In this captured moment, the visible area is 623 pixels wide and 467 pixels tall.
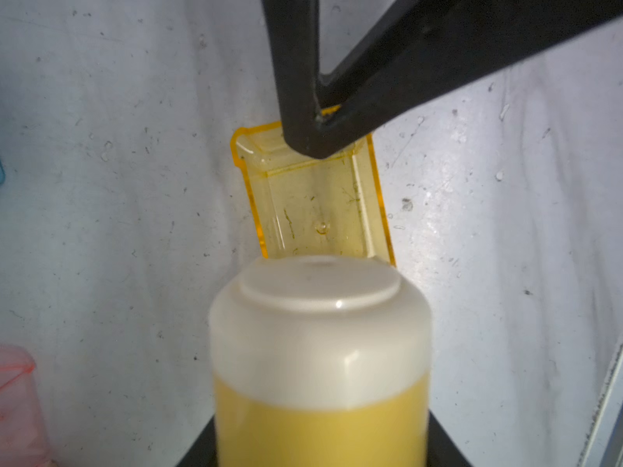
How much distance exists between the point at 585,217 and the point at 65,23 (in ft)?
0.78

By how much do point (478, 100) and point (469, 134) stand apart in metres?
0.01

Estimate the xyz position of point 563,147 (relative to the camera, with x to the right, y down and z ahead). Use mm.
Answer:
(110, -35, 114)

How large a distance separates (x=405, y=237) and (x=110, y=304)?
13.9cm

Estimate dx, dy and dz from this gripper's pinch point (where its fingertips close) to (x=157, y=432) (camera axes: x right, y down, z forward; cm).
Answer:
(-7.6, 4.1, 3.4)

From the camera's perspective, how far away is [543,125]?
0.372 ft

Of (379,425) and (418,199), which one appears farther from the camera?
(418,199)

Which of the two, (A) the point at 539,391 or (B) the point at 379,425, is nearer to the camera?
(B) the point at 379,425

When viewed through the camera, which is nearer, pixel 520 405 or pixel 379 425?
pixel 379 425

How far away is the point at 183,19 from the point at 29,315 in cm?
14.2

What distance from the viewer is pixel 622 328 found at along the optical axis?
12.4cm

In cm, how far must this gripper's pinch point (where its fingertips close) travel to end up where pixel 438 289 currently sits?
6.9

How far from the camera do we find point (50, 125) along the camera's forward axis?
113mm

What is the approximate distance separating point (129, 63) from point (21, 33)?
44 mm

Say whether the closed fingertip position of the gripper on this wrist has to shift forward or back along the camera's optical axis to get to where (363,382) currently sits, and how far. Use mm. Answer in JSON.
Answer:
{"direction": "back", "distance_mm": 38}

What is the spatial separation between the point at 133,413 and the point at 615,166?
24.7 cm

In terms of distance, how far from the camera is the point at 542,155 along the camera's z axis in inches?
4.52

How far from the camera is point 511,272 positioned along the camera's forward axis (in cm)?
12.0

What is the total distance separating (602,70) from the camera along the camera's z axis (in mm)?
111

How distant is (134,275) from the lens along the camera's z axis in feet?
0.40

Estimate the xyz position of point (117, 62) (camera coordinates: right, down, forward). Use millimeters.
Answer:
(-81, -67, 110)

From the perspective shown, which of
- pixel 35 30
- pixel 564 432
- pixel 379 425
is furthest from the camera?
pixel 564 432

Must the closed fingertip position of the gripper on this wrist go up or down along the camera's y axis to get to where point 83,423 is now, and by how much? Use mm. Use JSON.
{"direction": "down", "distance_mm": 36}

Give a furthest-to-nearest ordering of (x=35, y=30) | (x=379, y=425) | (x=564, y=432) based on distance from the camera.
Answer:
(x=564, y=432) → (x=35, y=30) → (x=379, y=425)

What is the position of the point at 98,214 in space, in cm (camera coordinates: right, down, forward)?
(-9.5, -0.8, 11.7)

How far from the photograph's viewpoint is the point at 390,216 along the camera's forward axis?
11.8 centimetres

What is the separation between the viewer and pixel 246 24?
0.357 feet
